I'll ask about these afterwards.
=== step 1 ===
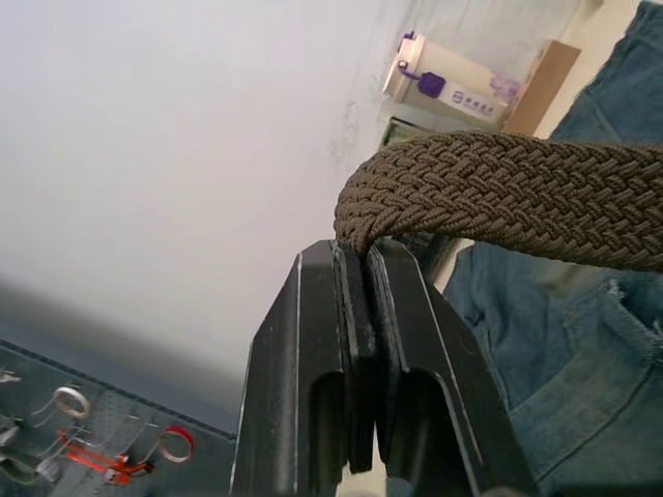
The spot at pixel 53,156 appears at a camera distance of 787mm.
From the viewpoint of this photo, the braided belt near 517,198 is 86mm away.
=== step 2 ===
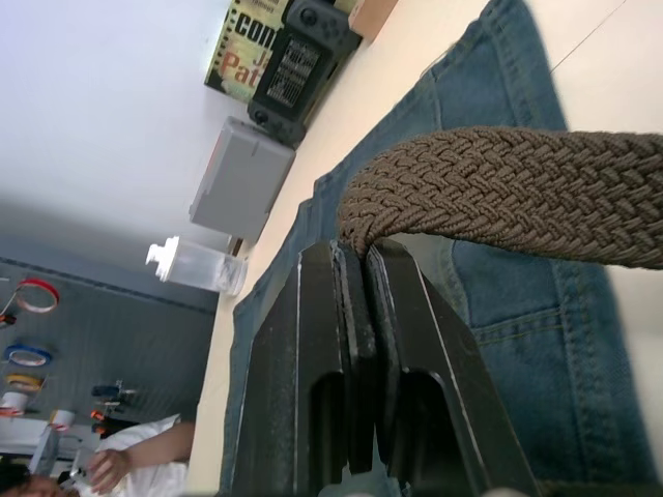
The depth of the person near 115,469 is 937mm.
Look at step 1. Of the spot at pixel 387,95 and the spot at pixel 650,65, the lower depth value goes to the spot at pixel 650,65.
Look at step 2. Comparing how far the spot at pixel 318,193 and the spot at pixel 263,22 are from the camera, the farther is the spot at pixel 263,22.
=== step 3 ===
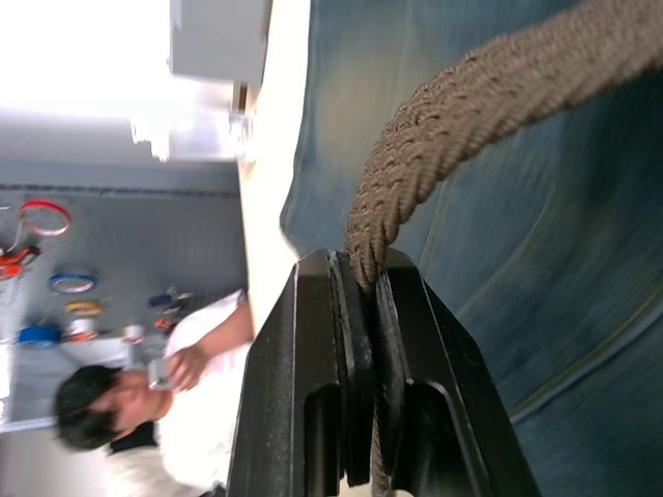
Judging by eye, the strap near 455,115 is 63mm from the camera.
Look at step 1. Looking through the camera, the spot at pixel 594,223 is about 88mm away.
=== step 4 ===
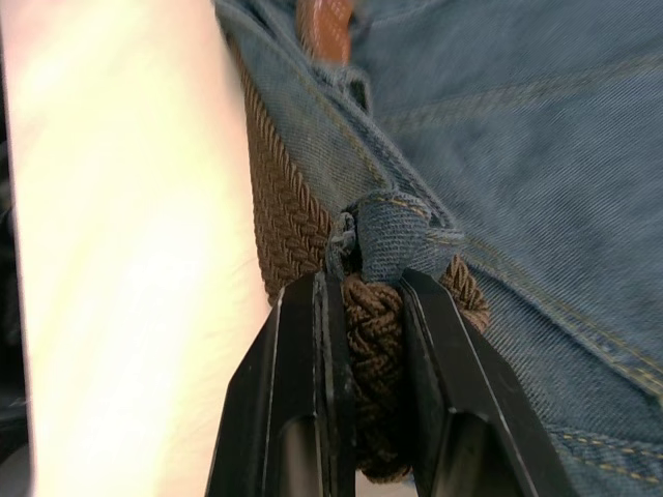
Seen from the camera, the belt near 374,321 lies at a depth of 73mm.
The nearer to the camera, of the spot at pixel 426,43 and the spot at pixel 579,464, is the spot at pixel 579,464.
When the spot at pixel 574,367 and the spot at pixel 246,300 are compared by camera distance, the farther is the spot at pixel 246,300.
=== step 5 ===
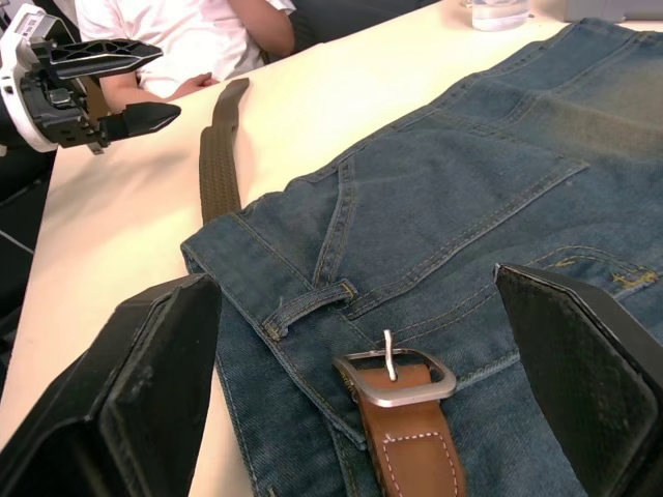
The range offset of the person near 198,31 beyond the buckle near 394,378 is 685mm.
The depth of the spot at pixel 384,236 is 262mm.
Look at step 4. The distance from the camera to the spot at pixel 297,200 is 121mm.
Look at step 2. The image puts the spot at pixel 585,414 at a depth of 140mm.
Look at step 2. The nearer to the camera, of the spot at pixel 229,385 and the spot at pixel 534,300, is the spot at pixel 534,300.
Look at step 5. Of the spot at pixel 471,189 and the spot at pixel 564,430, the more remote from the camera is the spot at pixel 471,189.
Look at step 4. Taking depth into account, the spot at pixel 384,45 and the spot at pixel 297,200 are 108mm apart.
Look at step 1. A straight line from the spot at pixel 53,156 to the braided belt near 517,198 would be 924mm long.
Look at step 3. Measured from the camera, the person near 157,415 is 1011mm away.
